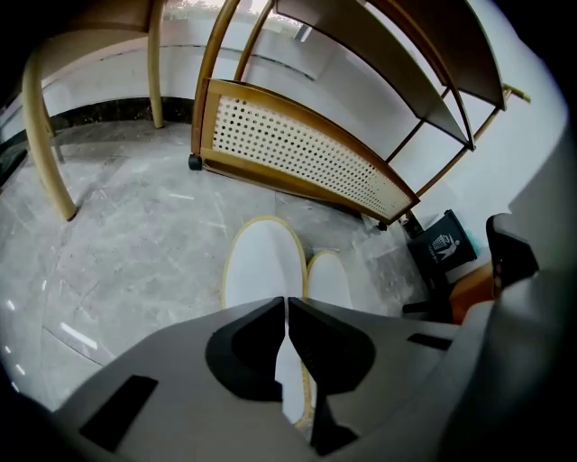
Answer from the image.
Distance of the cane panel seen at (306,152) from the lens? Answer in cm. Approximately 25.1 cm.
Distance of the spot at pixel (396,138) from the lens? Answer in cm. Approximately 46.3 cm.
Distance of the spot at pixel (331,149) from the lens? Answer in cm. Approximately 24.4 cm.
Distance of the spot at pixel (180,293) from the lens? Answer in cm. Approximately 14.5 cm.
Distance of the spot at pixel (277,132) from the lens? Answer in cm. Approximately 21.6 cm.
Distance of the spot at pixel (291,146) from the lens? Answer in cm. Approximately 24.0 cm.
